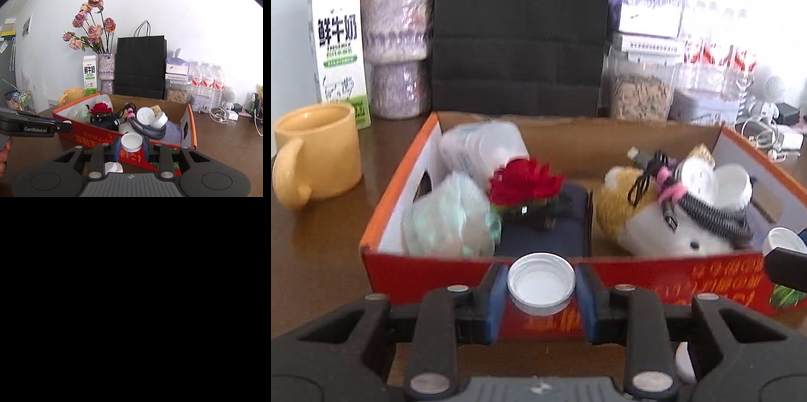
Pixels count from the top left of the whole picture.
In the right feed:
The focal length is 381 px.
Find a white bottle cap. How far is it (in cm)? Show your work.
Pixel: (541, 293)
Edges: (541, 252), (541, 316)
Apparent size = 316 - 252 = 64 px
Actual size: about 2.2 cm
Depth = focal length * actual size / apparent size = 381 * 2.2 / 64 = 13.1 cm
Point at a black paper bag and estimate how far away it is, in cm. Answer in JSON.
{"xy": [522, 12], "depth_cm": 50.3}
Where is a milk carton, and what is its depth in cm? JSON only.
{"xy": [338, 43], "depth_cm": 44.8}
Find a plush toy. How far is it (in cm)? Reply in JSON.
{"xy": [647, 226], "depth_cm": 25.4}
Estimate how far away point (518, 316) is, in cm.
20.2
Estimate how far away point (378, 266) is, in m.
0.179
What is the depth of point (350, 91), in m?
0.489
